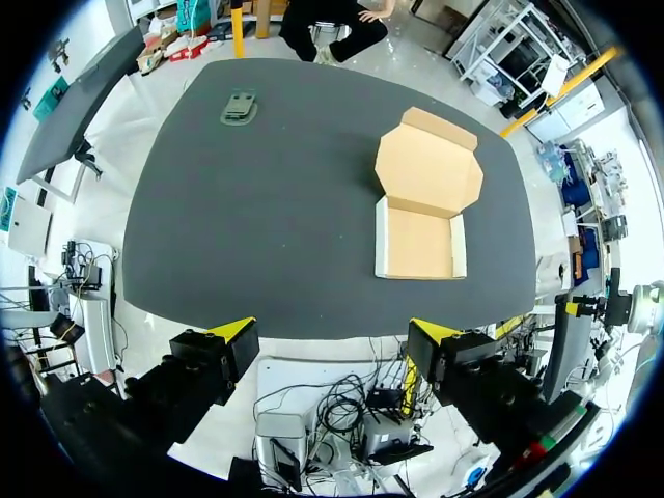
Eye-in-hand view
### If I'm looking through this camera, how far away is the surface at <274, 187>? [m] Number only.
0.384

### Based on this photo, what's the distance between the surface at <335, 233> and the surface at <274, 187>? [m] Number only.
0.142

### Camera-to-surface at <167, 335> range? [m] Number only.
0.888

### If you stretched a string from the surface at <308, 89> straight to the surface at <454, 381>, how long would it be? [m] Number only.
0.593

